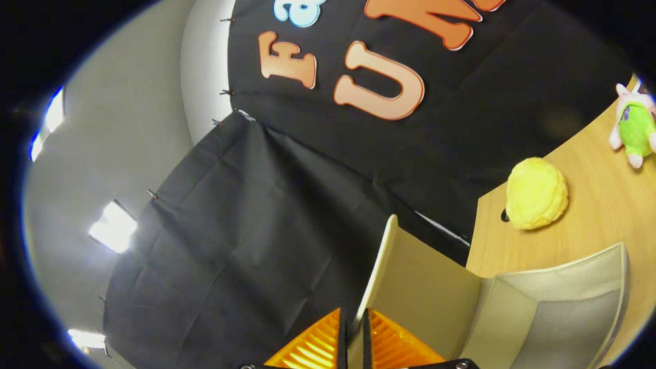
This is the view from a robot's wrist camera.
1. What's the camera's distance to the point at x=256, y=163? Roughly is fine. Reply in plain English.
About 109 centimeters from the camera.
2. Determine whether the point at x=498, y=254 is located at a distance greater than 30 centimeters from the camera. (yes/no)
yes
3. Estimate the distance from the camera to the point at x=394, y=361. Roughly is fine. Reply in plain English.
7 centimeters.
